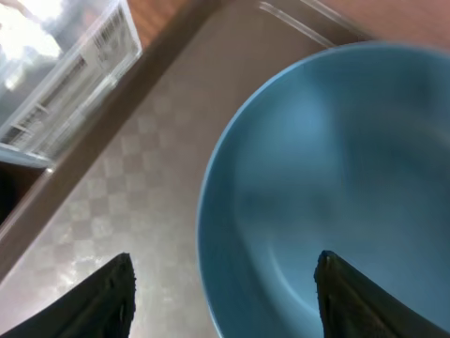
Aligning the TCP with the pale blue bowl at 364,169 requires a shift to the right.
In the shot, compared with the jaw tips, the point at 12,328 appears lower.
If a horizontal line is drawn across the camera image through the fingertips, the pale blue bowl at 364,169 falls above it.
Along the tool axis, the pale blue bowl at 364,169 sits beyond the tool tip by 0.11 meters.
